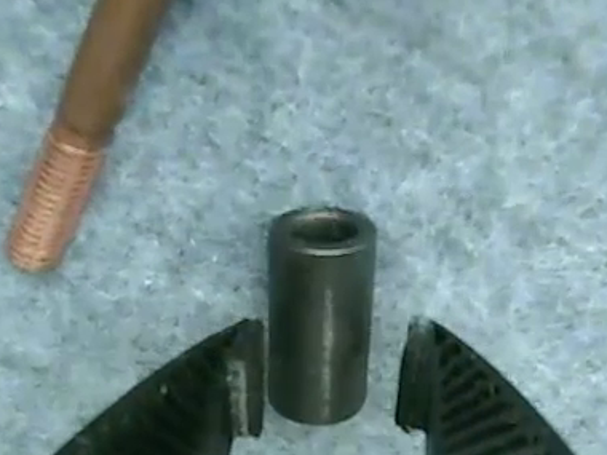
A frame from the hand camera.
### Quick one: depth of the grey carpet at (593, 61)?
110 mm

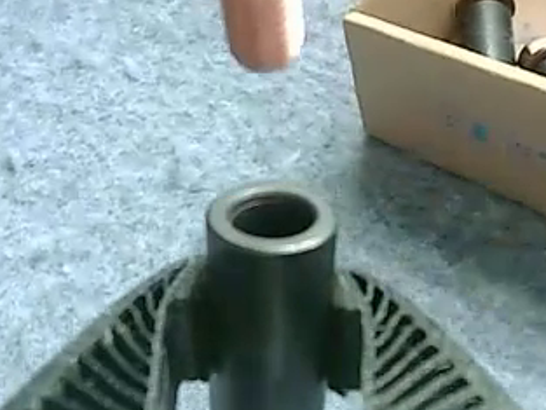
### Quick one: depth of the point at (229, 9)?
94 mm

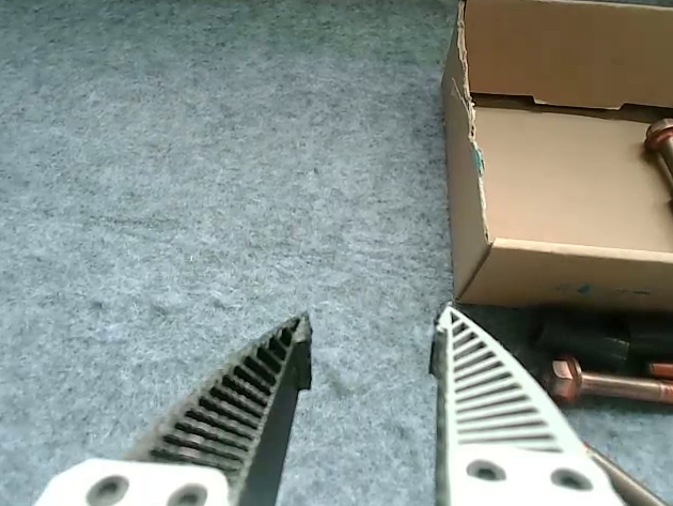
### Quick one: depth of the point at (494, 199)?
246 mm

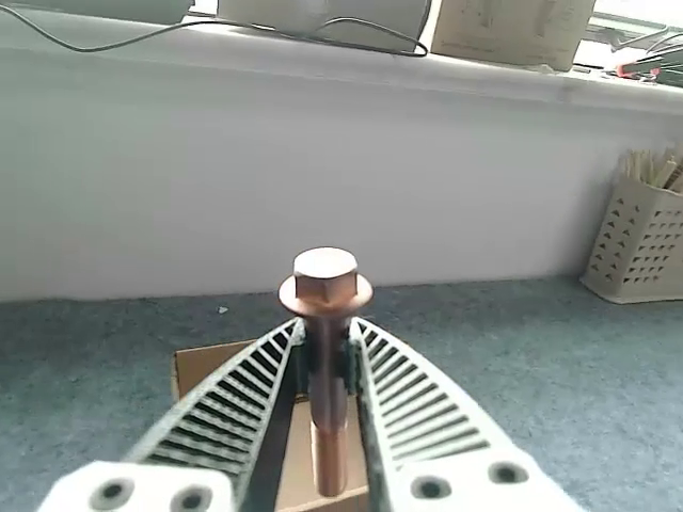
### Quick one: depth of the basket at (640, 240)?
572 mm

